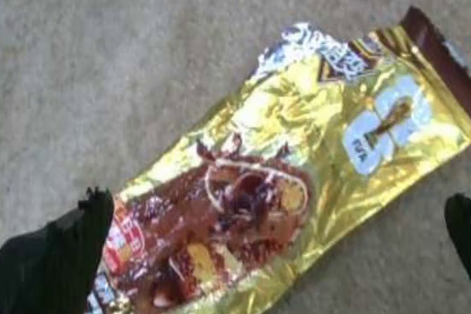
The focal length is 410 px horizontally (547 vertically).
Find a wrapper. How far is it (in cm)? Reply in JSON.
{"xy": [336, 125], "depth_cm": 16.1}
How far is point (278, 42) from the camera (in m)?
0.176
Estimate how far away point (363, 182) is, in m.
0.151
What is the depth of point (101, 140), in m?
0.206
